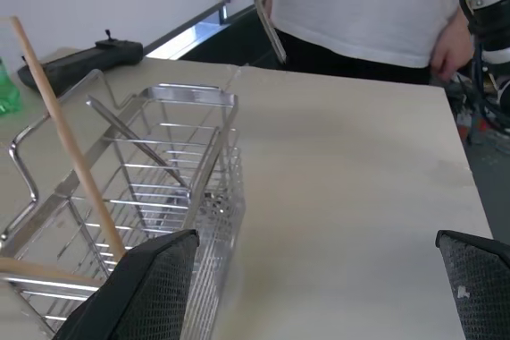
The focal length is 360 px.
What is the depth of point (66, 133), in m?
0.19
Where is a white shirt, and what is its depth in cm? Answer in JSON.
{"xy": [384, 30], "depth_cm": 73.4}
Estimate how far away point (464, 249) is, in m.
0.09
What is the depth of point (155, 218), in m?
0.33
